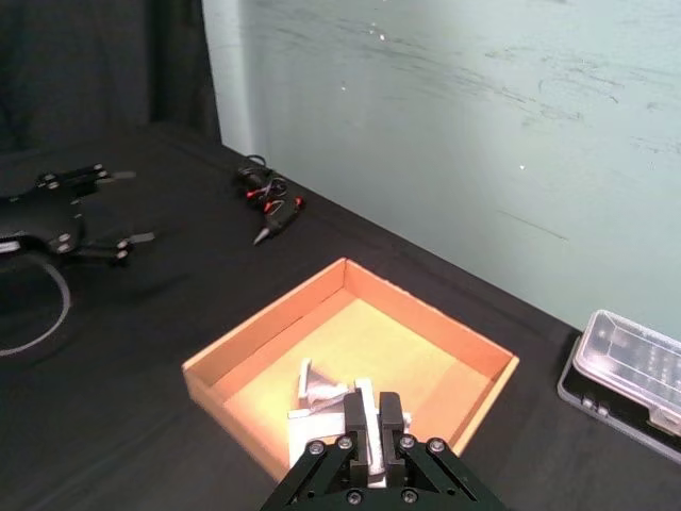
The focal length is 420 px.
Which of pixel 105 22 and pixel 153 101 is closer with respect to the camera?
pixel 105 22

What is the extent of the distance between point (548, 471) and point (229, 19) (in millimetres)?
1068

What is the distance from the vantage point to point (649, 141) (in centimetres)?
55.4

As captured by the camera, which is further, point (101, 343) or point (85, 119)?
point (85, 119)

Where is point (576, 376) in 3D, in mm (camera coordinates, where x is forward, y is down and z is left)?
(361, 104, -205)

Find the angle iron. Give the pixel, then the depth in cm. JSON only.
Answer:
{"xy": [364, 421], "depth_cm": 14.3}

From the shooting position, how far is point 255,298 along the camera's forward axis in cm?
45.1

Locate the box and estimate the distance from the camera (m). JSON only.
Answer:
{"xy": [256, 331], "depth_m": 0.380}

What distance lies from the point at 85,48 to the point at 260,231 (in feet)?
1.71

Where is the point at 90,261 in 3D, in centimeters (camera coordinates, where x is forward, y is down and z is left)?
(34.4, 0.4, 20.6)

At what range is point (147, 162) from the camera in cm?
67.7

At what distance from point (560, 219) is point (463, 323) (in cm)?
35.0

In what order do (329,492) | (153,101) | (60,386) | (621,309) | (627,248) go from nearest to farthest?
(329,492) < (60,386) < (627,248) < (621,309) < (153,101)

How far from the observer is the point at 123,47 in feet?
2.53

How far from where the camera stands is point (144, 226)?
537 millimetres

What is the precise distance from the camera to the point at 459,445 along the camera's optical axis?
293 mm

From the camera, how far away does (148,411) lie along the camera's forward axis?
33.8 cm

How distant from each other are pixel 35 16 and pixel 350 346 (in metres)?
0.75

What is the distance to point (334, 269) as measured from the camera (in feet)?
1.45
